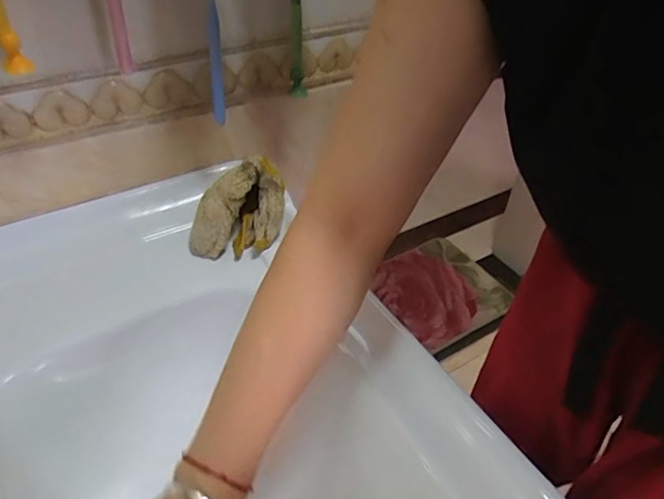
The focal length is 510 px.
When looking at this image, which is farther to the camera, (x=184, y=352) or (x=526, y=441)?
(x=526, y=441)

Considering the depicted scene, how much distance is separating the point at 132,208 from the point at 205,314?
15.8 centimetres

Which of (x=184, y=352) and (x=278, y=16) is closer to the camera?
(x=184, y=352)

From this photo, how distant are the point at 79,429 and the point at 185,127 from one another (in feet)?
1.100

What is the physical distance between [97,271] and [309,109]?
13.04 inches

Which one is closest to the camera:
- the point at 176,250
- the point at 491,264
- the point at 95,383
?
the point at 95,383

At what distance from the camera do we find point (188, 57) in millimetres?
545

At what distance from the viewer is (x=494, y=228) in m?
1.738

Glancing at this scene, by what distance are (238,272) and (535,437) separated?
44.1 cm

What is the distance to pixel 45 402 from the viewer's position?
0.440 m

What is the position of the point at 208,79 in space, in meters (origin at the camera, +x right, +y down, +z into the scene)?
(-0.139, -0.192, 0.572)

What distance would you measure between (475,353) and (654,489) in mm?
895

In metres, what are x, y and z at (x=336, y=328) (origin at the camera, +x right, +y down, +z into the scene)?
(0.003, 0.058, 0.371)

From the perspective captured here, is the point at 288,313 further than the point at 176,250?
No

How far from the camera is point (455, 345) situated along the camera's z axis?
1.422 m

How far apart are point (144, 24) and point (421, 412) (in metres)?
0.453

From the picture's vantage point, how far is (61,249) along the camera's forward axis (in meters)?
0.521

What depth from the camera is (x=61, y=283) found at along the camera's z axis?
0.500 meters

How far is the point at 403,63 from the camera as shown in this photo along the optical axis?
280 mm

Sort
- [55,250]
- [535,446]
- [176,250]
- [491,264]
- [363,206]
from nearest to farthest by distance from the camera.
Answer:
[363,206] → [55,250] → [176,250] → [535,446] → [491,264]

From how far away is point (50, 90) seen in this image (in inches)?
19.59

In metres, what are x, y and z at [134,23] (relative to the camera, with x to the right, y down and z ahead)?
(-0.184, -0.211, 0.473)

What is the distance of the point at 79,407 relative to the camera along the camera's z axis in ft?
1.485
